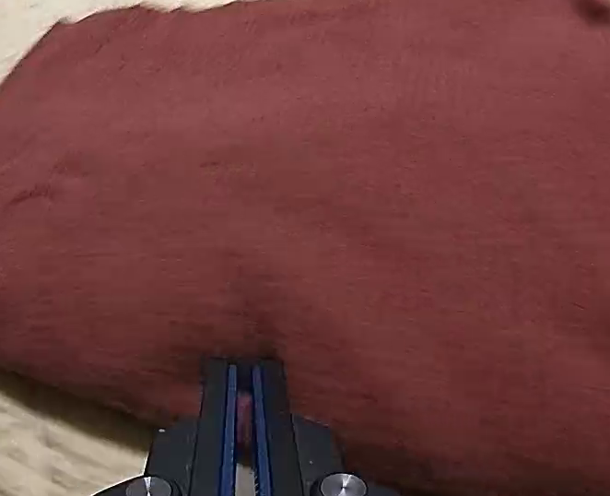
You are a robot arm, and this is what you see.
Quick check: how far is the surface at column 428, row 222 from the surface at column 146, row 185? (in cm) Roughly is fine.
Answer: 9 cm.
Tell me if the surface at column 146, row 185 is beyond 42 cm from the camera.
Answer: Nope.
I want to know how far the surface at column 416, row 233 is from the surface at column 273, row 305. (in cm) Roughly is fine.
Answer: 4 cm.
distance camera the surface at column 540, row 399
(in cm) Roughly is fine.
Answer: 10 cm.
What depth does the camera see the surface at column 124, row 266 at? (in cm) Roughly is fine.
Answer: 15 cm.
The surface at column 428, row 222: less than 6 cm from camera?
Answer: Nope.
What's the as-the-crow-flies distance from the surface at column 124, row 266 to the surface at column 540, row 399? (in cm) Roughly is fine.
Answer: 11 cm.
